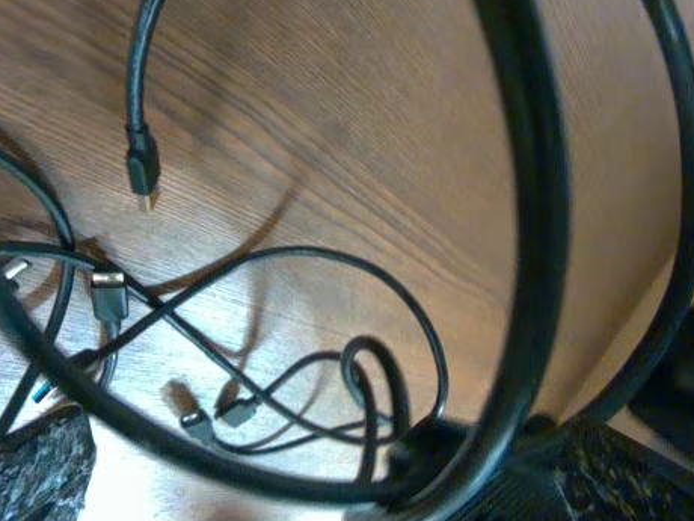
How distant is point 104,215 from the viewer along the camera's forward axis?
0.711 ft

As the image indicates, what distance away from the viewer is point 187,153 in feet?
0.746

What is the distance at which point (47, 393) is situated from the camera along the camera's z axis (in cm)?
23.7

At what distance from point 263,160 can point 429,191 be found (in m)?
0.138

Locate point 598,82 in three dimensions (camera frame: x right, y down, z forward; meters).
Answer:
(0.215, -0.152, 0.421)

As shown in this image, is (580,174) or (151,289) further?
(580,174)

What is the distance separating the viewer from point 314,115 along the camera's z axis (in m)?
0.261

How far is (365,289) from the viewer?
355 mm

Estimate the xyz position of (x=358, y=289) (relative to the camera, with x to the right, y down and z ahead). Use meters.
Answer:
(0.008, 0.020, 0.349)

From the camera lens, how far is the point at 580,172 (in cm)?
47.5

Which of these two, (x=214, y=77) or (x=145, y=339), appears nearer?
(x=214, y=77)

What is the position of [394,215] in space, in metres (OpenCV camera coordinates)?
(0.032, -0.031, 0.337)

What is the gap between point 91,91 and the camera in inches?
7.54

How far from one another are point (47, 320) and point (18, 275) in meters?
0.027

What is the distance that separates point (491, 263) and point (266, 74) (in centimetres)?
28.8

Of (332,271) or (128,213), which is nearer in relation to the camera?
(128,213)

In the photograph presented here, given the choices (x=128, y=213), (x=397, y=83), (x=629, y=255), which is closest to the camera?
(x=128, y=213)

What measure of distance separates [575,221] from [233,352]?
391 millimetres

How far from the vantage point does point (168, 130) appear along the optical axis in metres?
0.217

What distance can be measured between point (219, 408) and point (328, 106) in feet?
0.660

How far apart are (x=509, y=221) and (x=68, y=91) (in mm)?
354

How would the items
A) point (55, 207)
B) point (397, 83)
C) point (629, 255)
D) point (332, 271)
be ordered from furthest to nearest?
point (629, 255)
point (332, 271)
point (397, 83)
point (55, 207)

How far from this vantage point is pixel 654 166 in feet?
1.918
